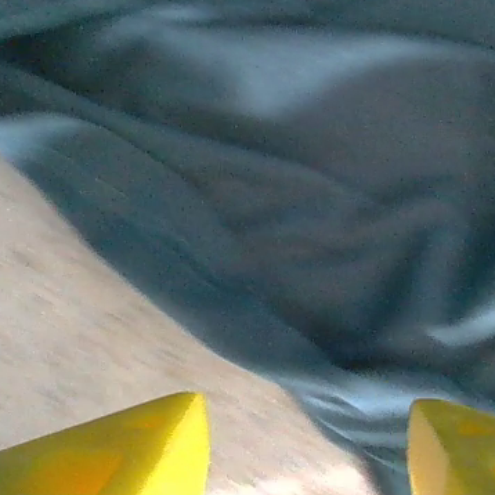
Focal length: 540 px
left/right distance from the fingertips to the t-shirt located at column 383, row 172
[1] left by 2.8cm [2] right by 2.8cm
[2] right by 2.8cm
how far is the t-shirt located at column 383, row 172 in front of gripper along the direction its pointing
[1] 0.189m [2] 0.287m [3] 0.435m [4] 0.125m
[4] 0.125m
